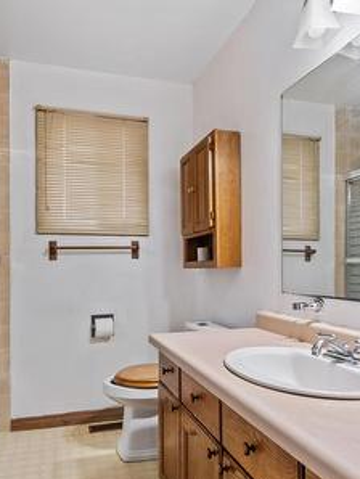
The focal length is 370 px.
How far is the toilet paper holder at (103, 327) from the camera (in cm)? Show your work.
Edges: (102, 314), (102, 341)
Physical size ≈ 18.9 cm
Size in the image = 341 - 314 = 27 px
Depth = focal length × physical size / size in the image = 370 × 18.9 / 27 = 259.0 cm
